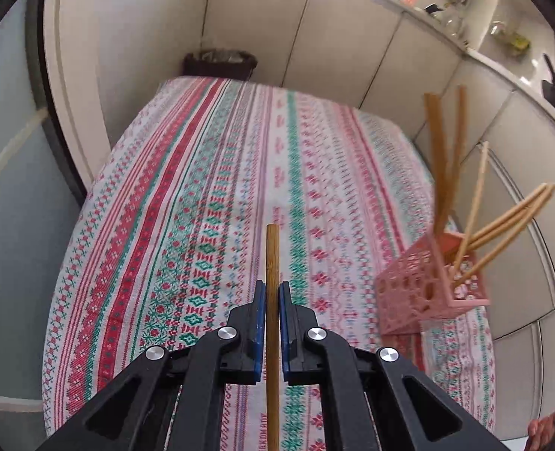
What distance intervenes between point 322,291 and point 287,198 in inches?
4.79

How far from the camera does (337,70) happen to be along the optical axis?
0.859 meters

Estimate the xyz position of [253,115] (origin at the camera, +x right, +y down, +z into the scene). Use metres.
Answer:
(-0.042, -0.195, 0.377)

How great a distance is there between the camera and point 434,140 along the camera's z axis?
139 mm

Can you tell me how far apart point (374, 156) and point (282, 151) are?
7.65 inches

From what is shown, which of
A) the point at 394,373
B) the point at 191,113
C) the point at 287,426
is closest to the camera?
the point at 394,373

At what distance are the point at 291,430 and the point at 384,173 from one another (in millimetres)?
409

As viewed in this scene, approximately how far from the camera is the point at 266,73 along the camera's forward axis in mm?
886

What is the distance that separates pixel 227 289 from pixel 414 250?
0.179 metres

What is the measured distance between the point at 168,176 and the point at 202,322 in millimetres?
179

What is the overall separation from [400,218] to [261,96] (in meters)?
0.358

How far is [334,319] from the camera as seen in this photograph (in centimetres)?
21.2

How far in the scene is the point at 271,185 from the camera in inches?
11.51

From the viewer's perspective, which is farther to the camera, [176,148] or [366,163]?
[366,163]

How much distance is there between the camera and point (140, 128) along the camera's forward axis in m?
0.293

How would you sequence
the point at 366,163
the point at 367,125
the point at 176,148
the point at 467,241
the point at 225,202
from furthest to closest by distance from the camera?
the point at 367,125
the point at 366,163
the point at 176,148
the point at 225,202
the point at 467,241

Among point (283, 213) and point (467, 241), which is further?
point (283, 213)

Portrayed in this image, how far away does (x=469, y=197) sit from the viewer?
730 mm

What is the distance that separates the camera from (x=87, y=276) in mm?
166

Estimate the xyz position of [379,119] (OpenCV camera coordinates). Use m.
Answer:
(0.269, -0.281, 0.525)

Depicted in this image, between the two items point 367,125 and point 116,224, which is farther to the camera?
point 367,125

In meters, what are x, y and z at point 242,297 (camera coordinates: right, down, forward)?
(-0.032, 0.065, 0.203)

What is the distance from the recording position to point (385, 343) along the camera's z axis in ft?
0.672
